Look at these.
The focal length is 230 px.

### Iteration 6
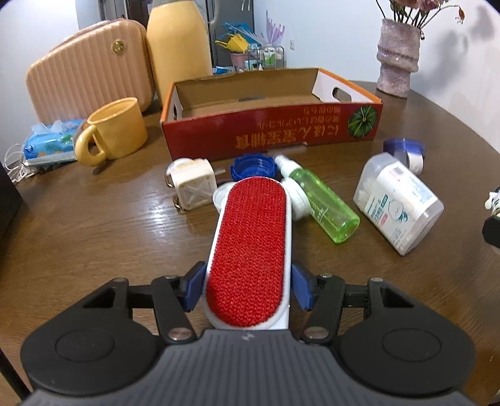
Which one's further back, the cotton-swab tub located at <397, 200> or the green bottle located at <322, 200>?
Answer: Looks like the green bottle.

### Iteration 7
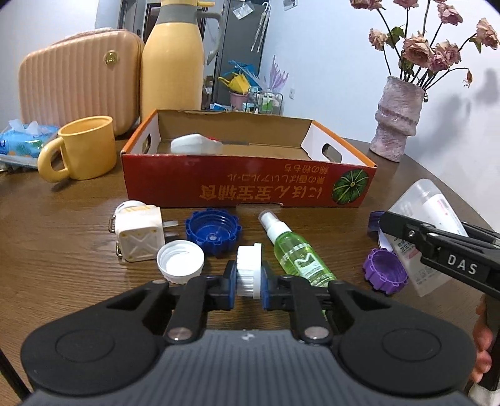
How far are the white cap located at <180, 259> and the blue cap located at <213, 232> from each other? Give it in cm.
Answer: Looks like 5.4 centimeters.
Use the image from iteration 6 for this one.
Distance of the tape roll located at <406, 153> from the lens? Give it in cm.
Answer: Close to 24.9 centimeters.

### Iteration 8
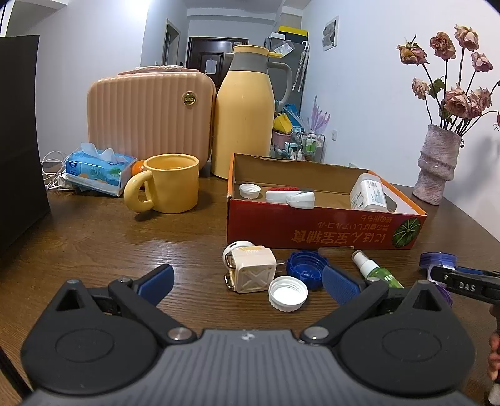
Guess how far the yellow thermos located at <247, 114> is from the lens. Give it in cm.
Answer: The camera is 47.3 centimeters from the yellow thermos located at <247, 114>.
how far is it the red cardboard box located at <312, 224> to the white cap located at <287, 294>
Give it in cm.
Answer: ~10.7 centimeters
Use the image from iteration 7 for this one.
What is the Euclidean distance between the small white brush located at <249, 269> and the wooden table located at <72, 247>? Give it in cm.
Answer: My estimate is 19.6 centimeters.
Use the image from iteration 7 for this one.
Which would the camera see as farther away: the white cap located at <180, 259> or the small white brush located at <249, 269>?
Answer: That's the white cap.
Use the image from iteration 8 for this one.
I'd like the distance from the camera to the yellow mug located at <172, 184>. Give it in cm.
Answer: Somewhere near 34.8 centimeters.
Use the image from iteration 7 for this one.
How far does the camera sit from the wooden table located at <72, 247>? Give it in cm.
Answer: The camera is 19.2 centimeters from the wooden table located at <72, 247>.
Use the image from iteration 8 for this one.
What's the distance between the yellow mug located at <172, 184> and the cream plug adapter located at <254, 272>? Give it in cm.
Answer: About 20.0 centimeters apart.
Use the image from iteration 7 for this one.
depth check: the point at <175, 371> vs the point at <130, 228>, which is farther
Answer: That's the point at <130, 228>.
